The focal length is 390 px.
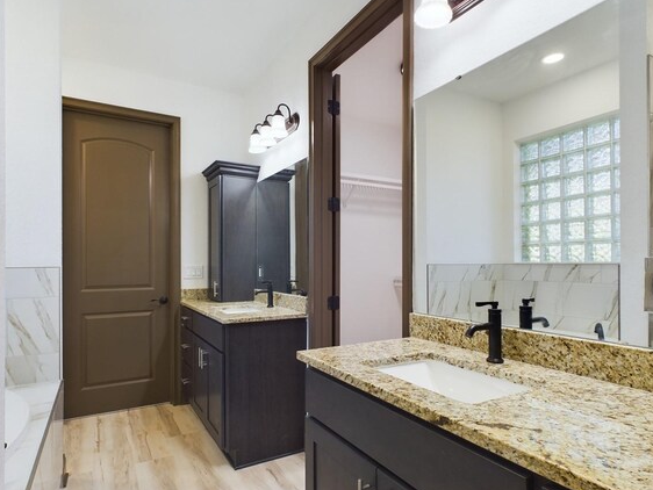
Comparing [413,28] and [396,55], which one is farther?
[396,55]

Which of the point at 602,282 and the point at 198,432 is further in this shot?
the point at 198,432

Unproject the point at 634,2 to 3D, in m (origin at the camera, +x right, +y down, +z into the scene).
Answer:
(0.76, -0.60, 0.99)

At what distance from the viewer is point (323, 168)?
2.43 meters

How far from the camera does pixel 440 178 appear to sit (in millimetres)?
1584

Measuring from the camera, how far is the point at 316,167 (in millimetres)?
2411

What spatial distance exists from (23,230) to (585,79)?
2492mm

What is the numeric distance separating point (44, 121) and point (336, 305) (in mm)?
1906

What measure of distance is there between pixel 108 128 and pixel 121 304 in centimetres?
141

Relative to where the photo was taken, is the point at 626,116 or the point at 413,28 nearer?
the point at 626,116

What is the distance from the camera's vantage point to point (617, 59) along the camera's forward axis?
1.04 meters

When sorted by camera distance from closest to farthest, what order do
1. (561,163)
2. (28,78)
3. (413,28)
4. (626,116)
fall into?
(626,116), (561,163), (413,28), (28,78)

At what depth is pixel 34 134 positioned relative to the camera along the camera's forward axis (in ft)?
6.74

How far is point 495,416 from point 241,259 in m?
2.49

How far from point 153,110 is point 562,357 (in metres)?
3.33

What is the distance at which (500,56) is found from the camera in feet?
4.39

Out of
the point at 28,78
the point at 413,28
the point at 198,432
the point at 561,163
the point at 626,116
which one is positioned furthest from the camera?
the point at 198,432

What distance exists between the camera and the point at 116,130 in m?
3.16

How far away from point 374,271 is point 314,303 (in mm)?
754

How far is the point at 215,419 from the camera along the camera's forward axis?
2.37 m

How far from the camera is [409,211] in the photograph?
5.56 ft

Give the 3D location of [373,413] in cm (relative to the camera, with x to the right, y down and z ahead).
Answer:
(12, 44, 101)

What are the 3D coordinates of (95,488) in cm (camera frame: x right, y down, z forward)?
(-121, 127, 201)
